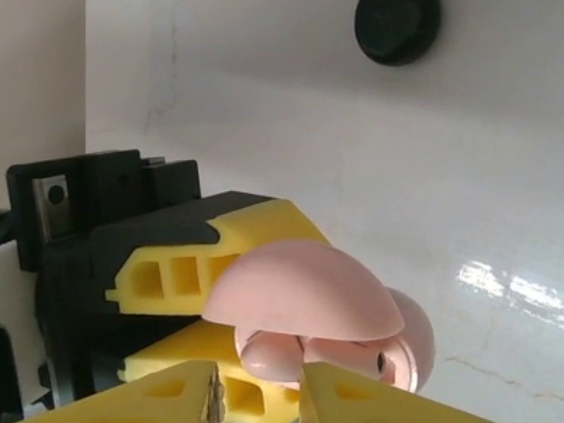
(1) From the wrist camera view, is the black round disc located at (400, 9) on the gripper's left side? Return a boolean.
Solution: false
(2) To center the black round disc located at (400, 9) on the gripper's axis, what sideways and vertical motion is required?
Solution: right 0.072 m, up 0.028 m
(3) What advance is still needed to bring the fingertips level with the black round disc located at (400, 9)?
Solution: about 0.225 m
